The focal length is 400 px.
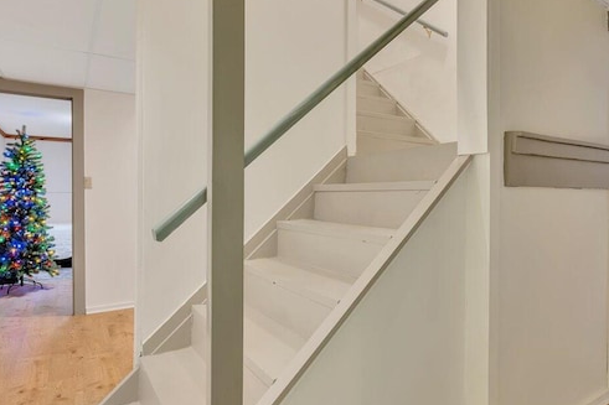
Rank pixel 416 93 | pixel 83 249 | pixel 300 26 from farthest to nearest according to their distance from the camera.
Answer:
pixel 83 249 > pixel 416 93 > pixel 300 26

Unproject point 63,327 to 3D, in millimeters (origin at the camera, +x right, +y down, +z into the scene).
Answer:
(-2238, 1169, 3914)

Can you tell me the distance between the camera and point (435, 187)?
1491 millimetres

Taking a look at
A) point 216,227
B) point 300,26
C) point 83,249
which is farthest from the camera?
point 83,249

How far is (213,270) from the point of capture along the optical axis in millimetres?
1005

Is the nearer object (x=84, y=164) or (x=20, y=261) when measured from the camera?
(x=84, y=164)

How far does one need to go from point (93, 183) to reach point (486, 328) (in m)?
4.19

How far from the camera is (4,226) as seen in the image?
19.1ft

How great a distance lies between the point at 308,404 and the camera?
116 cm

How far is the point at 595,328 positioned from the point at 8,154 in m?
7.16

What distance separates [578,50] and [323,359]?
77.3 inches

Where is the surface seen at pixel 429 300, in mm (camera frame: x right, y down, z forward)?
(468, 364, 1460)

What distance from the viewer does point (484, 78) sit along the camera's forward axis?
4.94 feet

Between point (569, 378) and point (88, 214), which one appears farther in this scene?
point (88, 214)

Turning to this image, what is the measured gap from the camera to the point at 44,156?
8.15m

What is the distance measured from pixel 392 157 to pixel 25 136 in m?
6.07

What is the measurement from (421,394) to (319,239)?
848mm

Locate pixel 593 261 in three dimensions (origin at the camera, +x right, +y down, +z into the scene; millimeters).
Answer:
(1552, 319, 2042)

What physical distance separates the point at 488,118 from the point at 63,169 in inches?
348

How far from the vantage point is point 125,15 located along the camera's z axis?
9.51 feet

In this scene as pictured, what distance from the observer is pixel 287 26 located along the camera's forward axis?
8.32 feet

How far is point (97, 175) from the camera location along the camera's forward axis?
444 centimetres

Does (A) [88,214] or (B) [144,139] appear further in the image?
(A) [88,214]
